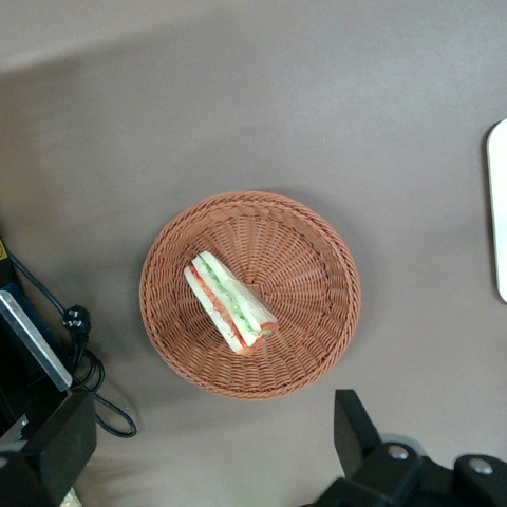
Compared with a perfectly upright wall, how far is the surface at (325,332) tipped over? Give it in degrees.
Around 41°

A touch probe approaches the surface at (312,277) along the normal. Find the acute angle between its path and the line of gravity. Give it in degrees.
Around 0°

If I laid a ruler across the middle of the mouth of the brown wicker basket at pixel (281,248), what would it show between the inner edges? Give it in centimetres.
Around 27.4 cm

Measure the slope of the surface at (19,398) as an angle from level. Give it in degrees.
Around 88°

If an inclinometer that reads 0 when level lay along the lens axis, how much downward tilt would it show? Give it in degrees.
Around 76°

